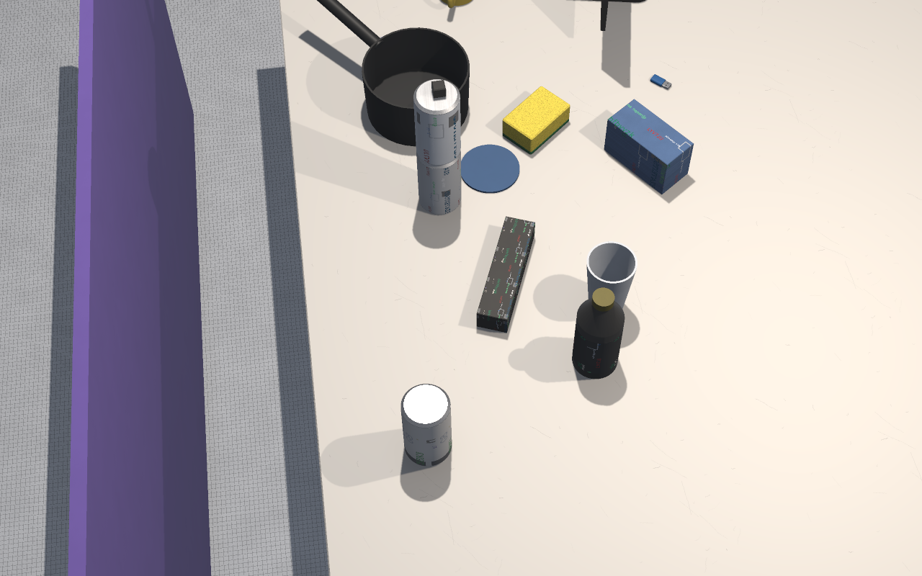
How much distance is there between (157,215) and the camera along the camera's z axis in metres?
2.493

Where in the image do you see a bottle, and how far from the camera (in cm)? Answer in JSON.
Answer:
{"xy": [598, 335], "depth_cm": 191.3}

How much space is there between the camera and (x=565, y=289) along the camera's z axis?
2095 millimetres

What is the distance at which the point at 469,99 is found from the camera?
7.544 feet

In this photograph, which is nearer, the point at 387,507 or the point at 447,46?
the point at 387,507

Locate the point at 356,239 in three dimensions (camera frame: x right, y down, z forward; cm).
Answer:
(-15.9, -7.4, 214.8)

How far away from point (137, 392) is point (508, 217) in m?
0.610

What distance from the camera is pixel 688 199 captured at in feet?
7.166

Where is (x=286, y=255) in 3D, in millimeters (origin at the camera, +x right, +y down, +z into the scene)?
(-378, -71, 3050)

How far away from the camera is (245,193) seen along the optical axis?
10.311 ft

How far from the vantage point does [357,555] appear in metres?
1.867

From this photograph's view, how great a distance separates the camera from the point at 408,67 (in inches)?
91.59

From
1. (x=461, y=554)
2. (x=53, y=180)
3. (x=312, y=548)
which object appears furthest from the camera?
(x=53, y=180)

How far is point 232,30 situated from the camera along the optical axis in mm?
3414

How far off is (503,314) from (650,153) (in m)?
0.352

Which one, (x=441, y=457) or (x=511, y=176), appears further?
(x=511, y=176)

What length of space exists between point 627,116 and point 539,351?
0.410 metres

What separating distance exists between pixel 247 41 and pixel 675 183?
1.529m
